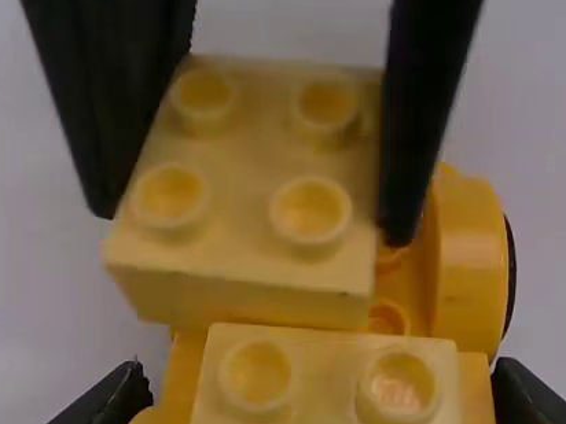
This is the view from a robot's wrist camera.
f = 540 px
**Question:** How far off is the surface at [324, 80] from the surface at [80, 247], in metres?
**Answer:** I get 0.08 metres.

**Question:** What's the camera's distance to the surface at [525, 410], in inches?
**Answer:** I'd say 3 inches.

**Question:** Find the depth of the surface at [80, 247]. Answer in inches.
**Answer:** Roughly 5 inches from the viewpoint.

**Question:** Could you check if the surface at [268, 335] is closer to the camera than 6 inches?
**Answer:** Yep.

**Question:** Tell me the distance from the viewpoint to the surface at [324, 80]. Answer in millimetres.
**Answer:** Its depth is about 74 millimetres.

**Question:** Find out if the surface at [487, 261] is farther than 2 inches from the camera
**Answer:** Yep.

